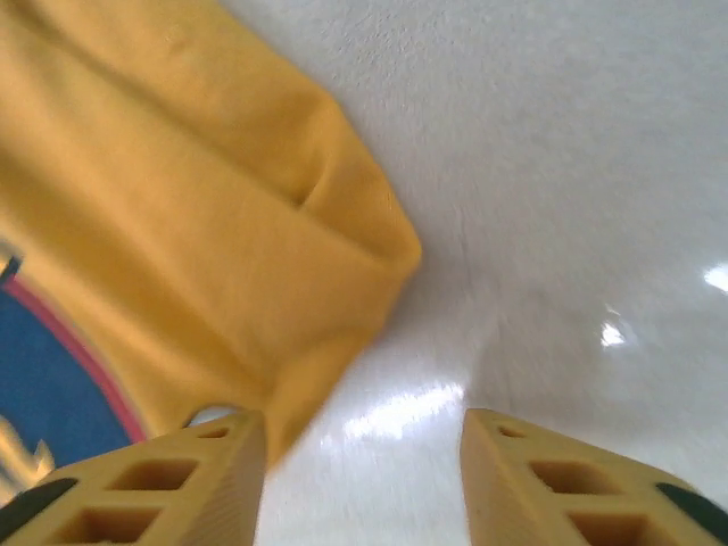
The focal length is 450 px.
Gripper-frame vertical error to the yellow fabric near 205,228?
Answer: up: 3.5 centimeters
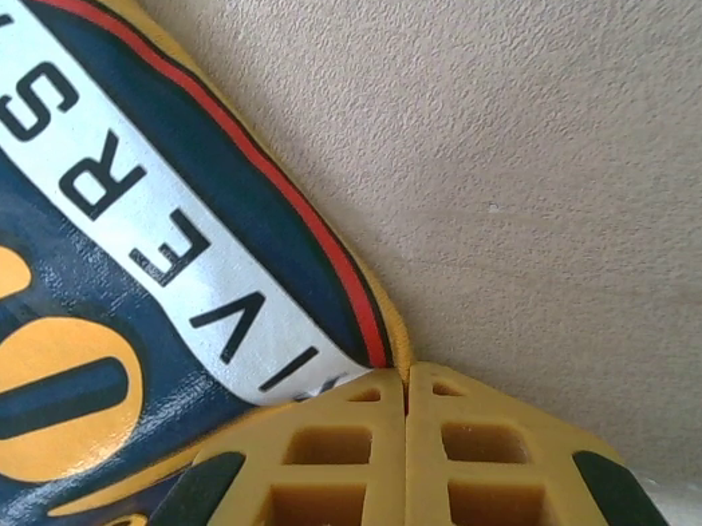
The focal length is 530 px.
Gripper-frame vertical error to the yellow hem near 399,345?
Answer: up: 1.1 centimeters
